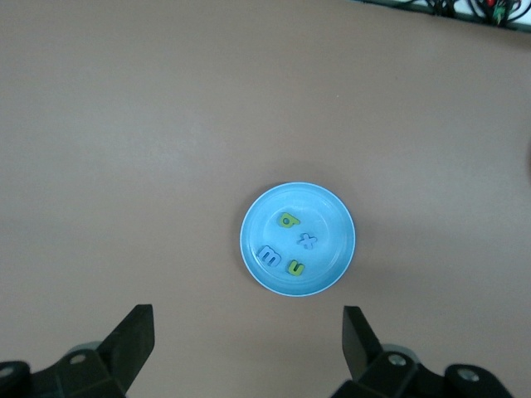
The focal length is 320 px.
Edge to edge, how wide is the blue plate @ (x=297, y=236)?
I'd say 19.8 cm.
